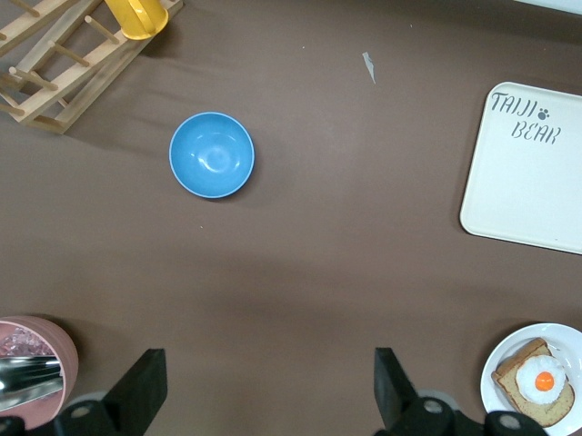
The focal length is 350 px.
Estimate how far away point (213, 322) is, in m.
0.633
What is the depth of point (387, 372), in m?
0.126
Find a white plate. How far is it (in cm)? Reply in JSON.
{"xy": [562, 338], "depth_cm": 61.9}
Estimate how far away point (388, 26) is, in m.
0.582
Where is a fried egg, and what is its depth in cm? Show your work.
Location: (540, 377)
Endpoints: (529, 400), (551, 356)
Size in pixels = √((551 − 529)² + (400 − 356)²) = 49 px
Real size ≈ 8.8 cm
Distance = focal length × real size / size in pixels = 350 × 8.8 / 49 = 62.9 cm
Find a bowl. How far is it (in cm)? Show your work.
Location: (211, 144)
Endpoints: (211, 112), (211, 198)
Size in pixels = 198 − 112 = 86 px
Real size ≈ 13.7 cm
Distance = focal length × real size / size in pixels = 350 × 13.7 / 86 = 55.8 cm
